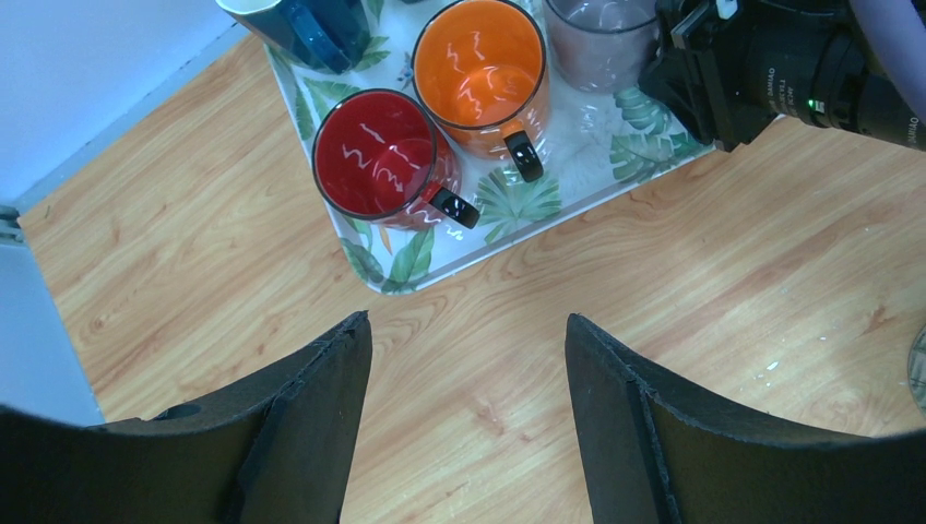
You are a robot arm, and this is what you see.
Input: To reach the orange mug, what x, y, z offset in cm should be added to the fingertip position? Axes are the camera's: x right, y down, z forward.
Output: (0.8, -17.6, 19.4)
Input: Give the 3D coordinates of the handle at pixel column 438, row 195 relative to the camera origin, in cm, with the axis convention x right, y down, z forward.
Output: (-2.1, -4.6, 30.7)
